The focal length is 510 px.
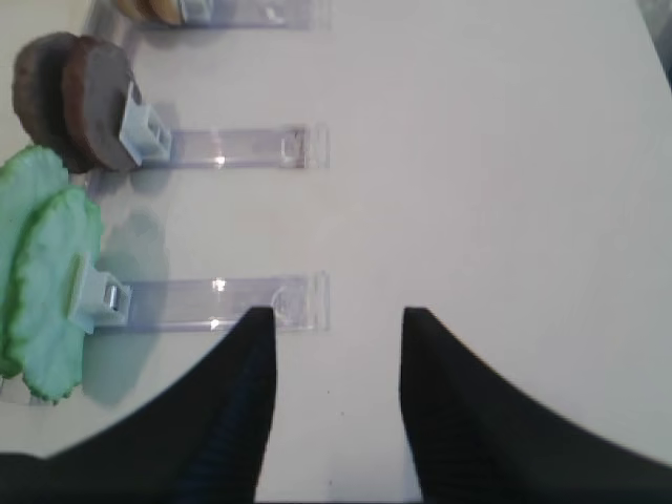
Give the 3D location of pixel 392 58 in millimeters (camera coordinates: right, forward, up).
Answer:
(45, 435, 151)

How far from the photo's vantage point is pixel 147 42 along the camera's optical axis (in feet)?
1.458

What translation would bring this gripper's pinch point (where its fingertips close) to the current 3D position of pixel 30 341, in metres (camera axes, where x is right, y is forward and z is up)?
(-0.144, 0.120, -0.025)

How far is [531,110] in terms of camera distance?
407mm

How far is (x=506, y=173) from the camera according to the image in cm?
37.9

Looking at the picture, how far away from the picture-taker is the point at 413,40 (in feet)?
1.463

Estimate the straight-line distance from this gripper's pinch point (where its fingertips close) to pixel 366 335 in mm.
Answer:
204

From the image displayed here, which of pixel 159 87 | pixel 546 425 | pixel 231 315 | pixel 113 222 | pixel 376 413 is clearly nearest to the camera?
pixel 546 425

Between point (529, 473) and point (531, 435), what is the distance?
12mm

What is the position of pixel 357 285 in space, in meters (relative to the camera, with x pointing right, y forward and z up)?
(0.012, 0.338, -0.032)

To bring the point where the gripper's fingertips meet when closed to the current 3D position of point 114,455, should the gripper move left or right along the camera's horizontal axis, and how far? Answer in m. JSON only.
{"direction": "left", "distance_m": 0.026}

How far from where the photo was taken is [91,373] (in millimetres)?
315

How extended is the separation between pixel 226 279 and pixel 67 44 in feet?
0.574

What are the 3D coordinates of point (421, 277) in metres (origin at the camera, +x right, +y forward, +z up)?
(0.055, 0.340, -0.028)

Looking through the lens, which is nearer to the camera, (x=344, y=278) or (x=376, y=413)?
(x=376, y=413)

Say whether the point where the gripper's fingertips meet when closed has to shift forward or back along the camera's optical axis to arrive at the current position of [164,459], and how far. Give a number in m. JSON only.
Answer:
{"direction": "back", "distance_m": 0.062}

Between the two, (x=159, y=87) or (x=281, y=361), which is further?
(x=159, y=87)

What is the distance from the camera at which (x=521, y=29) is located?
17.76 inches

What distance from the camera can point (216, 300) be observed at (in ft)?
1.096

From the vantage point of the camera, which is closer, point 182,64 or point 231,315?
point 231,315

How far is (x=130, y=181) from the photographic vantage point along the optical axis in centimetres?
37.8

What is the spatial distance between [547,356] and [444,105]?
206 mm

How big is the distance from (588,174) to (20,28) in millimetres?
485

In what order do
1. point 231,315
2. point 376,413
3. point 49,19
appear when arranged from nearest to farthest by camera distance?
point 376,413, point 231,315, point 49,19

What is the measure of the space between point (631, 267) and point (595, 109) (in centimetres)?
13.6

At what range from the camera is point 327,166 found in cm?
38.3

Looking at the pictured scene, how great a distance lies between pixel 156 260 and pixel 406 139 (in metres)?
0.203
